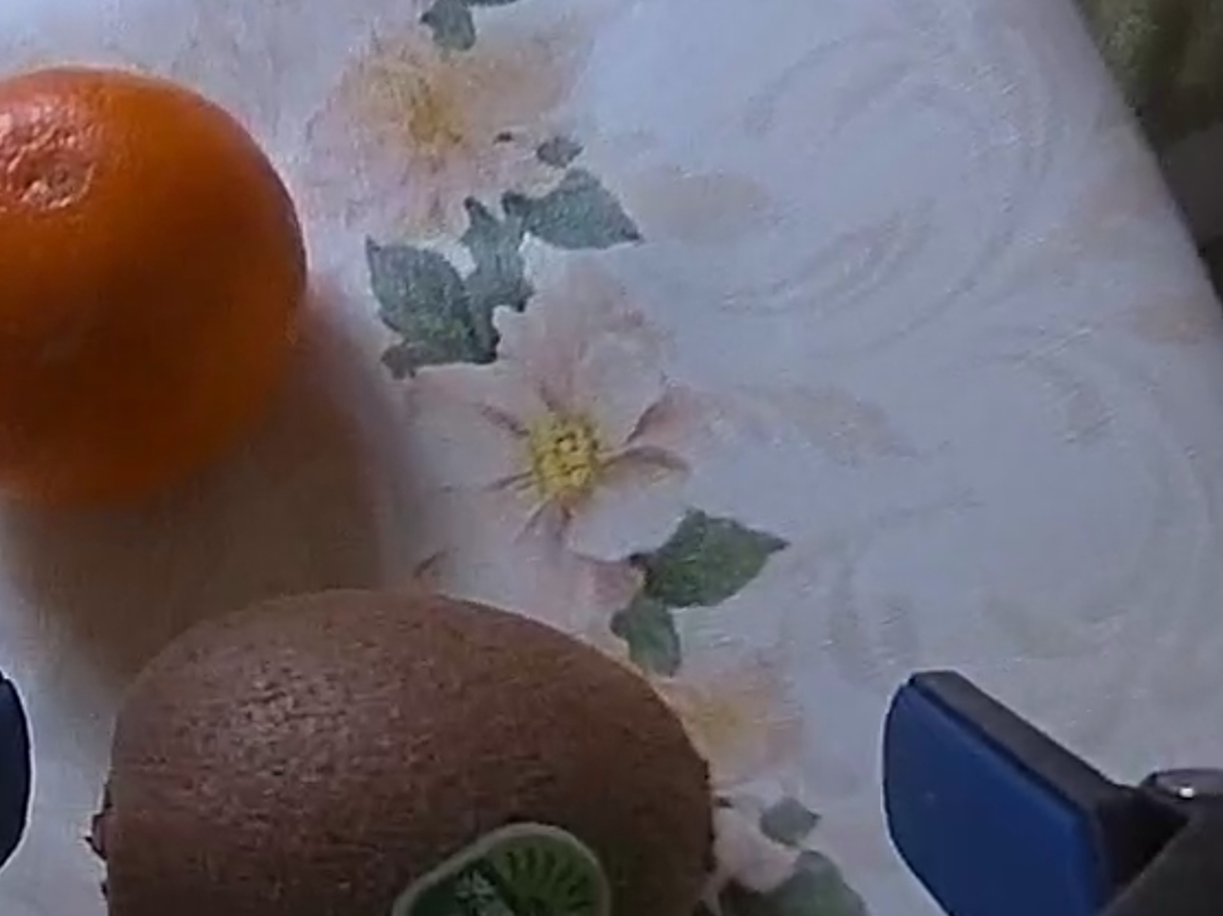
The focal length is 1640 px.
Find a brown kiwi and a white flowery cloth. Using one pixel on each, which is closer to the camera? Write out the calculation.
Brown kiwi: pixel (394, 835), depth ~ 14.4 cm
White flowery cloth: pixel (771, 330), depth ~ 20.1 cm
Comparison: 14.4 < 20.1
Answer: brown kiwi
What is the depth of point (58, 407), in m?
0.188
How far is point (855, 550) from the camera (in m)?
0.184
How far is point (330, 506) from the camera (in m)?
0.205
